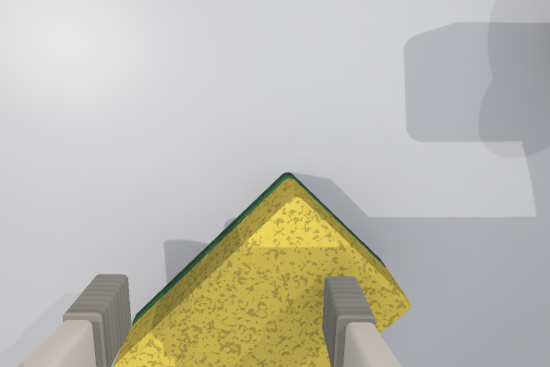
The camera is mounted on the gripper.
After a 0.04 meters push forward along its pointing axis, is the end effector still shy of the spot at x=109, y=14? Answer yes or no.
No
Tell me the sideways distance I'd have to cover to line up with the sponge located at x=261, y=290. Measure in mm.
Right by 11 millimeters
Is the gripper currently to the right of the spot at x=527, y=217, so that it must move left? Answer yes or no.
No
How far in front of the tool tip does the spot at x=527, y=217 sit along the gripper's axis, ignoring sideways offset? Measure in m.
0.032 meters
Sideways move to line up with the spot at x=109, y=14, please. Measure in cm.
Left by 3.8 centimeters
